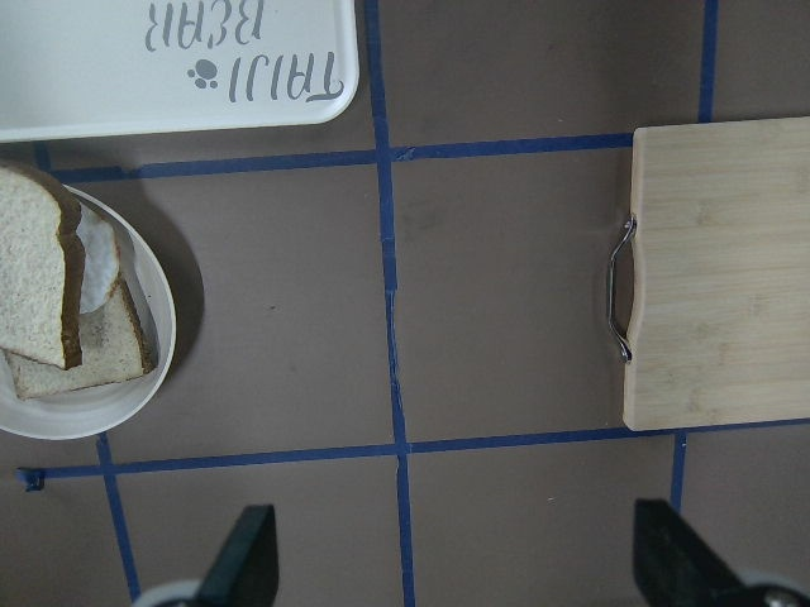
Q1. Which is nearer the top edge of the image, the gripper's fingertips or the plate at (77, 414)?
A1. the plate at (77, 414)

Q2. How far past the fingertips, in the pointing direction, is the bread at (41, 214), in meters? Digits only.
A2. 0.230

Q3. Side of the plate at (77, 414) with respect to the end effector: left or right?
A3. left

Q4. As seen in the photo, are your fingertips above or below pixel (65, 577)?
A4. above

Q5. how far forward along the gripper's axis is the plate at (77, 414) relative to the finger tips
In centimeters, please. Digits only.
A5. 29.3

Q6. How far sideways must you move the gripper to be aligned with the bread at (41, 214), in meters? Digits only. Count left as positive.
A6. 0.250

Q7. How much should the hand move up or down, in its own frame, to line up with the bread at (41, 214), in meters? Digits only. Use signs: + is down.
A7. -0.091

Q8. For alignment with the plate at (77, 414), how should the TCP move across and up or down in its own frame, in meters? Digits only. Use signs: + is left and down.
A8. (0.271, 0.062)

